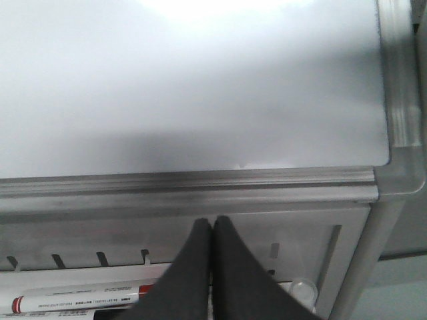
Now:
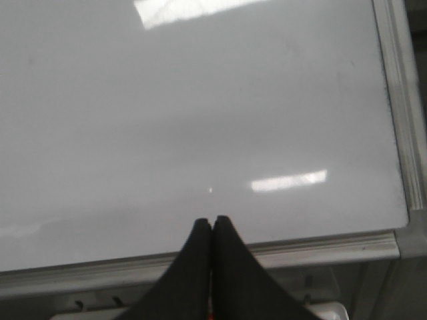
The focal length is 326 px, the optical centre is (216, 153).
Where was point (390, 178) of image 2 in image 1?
[374, 111]
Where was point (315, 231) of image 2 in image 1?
[288, 163]
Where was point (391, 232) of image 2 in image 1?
[371, 169]
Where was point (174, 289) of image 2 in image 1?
on the gripper
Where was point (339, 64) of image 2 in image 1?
out of view
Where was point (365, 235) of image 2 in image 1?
[342, 171]
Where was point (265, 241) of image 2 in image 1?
[231, 170]
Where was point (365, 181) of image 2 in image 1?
[346, 112]
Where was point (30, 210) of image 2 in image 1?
out of view
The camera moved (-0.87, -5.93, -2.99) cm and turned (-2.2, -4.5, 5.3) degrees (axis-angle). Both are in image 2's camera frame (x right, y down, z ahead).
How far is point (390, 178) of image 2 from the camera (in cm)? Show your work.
In image 1: (374, 111)
Lens distortion: small
Corrected for the turn = (374, 111) rotated by (2.2, 4.5, -5.3) degrees = (403, 80)
Disparity in y = 80 - 178 = -98 px
Pixels from centre = 80 - 153 = -73 px
Depth = (focal length × move down - pixels from centre × move ahead) / disparity = (326 × (-5.93) - (-73) × (-2.99)) / (-98) = (-1933.18 - 218.27) / (-98) = -2151.45 / (-98) = 22.0 cm
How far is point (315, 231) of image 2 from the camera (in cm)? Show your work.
In image 1: (288, 163)
Lens distortion: small
Corrected for the turn = (288, 163) rotated by (2.2, 4.5, -5.3) degrees = (315, 143)
Disparity in y = 143 - 231 = -88 px
Pixels from centre = 143 - 153 = -10 px
Depth = (focal length × move down - pixels from centre × move ahead) / disparity = (326 × (-5.93) - (-10) × (-2.99)) / (-88) = (-1933.18 - 29.9) / (-88) = -1963.08 / (-88) = 22.3 cm
